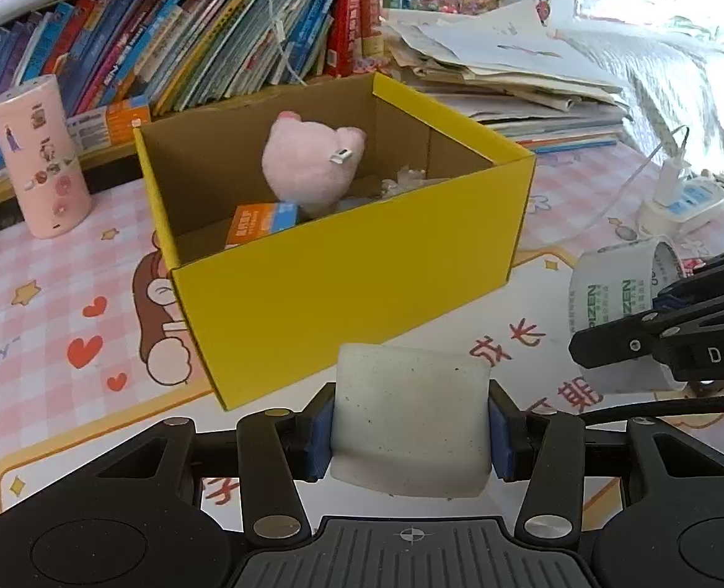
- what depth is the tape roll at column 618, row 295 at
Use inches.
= 7.3
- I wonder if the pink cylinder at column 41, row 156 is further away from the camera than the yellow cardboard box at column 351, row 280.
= yep
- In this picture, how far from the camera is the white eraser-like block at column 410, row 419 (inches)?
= 4.9
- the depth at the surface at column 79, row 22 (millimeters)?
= 426
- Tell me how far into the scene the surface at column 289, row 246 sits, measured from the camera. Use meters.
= 0.228
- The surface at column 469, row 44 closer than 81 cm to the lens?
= yep
